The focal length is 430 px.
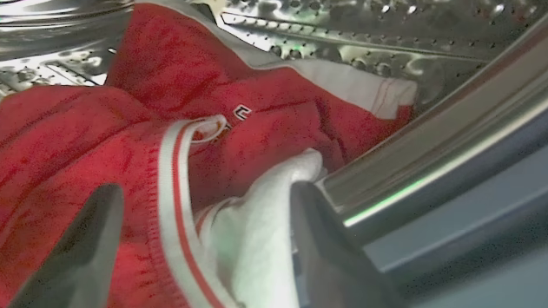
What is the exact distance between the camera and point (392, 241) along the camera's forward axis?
150mm

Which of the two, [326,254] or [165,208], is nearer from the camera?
[326,254]

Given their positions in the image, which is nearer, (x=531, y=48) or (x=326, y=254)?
(x=326, y=254)

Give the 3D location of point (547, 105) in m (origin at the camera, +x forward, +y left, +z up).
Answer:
(0.131, -0.076, 0.014)

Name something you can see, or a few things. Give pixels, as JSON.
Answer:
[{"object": "clothes", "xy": [79, 155]}]

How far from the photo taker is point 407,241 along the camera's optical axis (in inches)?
5.81

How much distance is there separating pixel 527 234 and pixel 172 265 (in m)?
0.105

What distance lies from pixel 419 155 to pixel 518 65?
0.041 m

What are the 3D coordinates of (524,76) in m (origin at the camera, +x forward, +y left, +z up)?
(0.142, -0.077, 0.024)

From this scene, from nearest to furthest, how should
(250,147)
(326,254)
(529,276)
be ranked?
(326,254), (529,276), (250,147)

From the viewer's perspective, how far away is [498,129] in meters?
0.140

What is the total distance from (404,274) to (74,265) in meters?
0.105

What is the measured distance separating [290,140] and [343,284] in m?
0.112

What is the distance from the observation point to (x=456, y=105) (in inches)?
6.28

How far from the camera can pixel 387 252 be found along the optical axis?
15.0cm

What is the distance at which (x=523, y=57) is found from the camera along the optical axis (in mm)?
146

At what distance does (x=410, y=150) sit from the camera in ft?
0.536

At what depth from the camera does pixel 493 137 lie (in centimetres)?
14.0
